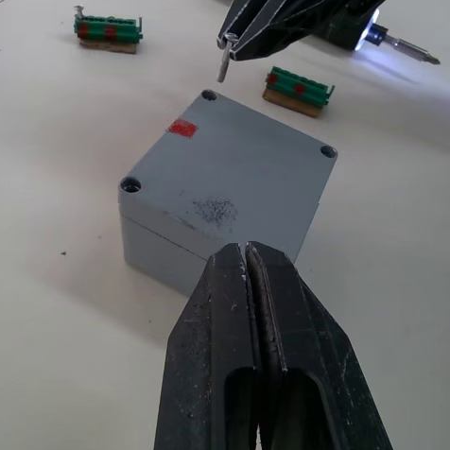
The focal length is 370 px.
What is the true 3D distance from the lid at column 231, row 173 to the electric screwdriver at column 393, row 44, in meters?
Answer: 0.273 meters
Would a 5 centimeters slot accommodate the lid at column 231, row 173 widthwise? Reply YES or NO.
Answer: NO
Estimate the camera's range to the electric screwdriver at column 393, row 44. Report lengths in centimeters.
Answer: 32.8 centimeters
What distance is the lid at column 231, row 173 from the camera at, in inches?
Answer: 6.1 inches
